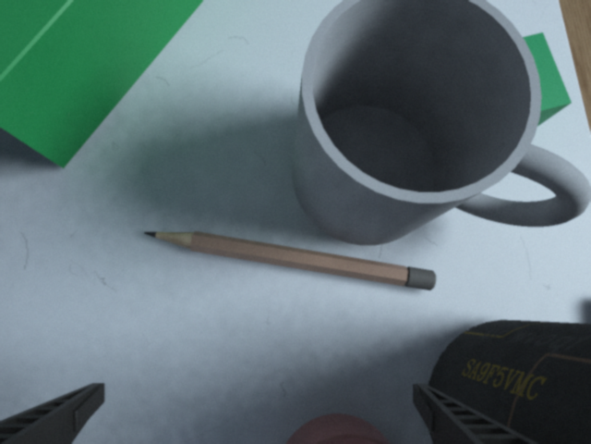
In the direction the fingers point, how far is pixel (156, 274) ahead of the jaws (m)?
0.062 meters
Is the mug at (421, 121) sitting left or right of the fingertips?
right
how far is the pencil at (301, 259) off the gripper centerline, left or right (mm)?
14 millimeters right
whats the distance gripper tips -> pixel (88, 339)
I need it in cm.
9.3 centimeters
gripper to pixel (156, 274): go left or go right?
left
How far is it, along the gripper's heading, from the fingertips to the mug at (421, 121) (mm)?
70 millimeters
